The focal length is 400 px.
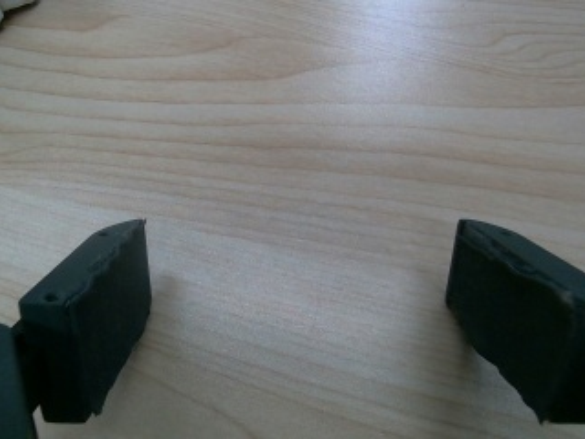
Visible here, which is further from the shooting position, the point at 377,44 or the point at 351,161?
the point at 377,44

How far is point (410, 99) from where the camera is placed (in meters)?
0.14

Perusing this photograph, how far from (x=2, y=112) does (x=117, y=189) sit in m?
0.06

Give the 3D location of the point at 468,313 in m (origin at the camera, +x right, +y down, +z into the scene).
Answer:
(0.036, 0.019, 0.085)

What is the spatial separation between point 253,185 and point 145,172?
34mm

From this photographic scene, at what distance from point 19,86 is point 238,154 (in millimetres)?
85

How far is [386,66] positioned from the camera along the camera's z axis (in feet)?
0.48

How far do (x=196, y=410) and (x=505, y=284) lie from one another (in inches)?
2.74

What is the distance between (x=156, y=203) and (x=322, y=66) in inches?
3.10

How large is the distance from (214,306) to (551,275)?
0.07 m

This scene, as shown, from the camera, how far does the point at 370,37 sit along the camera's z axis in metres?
0.16

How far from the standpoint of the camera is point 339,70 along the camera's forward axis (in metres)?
0.15

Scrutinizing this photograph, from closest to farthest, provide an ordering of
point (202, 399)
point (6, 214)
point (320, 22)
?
point (202, 399)
point (6, 214)
point (320, 22)

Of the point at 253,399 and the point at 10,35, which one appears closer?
the point at 253,399

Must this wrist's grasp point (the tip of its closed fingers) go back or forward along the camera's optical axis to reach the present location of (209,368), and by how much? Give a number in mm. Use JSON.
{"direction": "back", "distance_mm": 19}

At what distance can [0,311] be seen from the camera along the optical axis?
0.10 m

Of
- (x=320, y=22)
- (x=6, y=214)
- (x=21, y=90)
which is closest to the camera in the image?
(x=6, y=214)

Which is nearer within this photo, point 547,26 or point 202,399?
point 202,399

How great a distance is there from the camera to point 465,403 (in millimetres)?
94

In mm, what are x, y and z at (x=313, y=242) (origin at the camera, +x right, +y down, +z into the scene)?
(6, 6, 112)

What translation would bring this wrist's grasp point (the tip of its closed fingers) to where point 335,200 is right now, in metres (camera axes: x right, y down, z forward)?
(0.011, -0.012, 0.006)

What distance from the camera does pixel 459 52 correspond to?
6.03 inches

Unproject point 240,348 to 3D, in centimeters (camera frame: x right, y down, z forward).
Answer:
(-1.3, 3.2, 9.6)

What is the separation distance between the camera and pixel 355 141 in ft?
0.43

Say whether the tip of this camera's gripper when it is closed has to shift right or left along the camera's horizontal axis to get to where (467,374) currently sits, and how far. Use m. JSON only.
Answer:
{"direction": "right", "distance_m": 0.040}

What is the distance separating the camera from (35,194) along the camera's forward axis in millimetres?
114

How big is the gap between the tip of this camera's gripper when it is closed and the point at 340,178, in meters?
0.03
